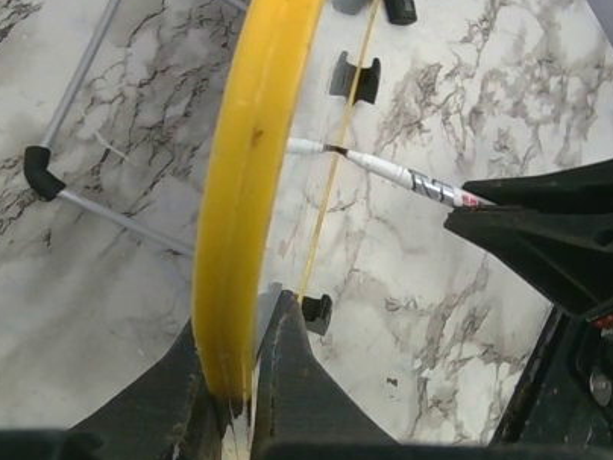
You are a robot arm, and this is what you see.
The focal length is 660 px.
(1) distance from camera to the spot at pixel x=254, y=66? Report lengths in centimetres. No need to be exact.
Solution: About 7cm.
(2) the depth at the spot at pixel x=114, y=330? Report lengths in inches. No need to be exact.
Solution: About 12in.
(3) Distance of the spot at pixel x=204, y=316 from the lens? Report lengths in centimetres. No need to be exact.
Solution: About 8cm.
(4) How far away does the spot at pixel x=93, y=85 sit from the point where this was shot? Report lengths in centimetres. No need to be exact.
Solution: About 32cm.
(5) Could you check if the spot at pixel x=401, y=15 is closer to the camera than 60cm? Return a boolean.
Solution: True
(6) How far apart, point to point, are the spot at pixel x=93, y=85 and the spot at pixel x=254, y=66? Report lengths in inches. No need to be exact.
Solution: About 11in.
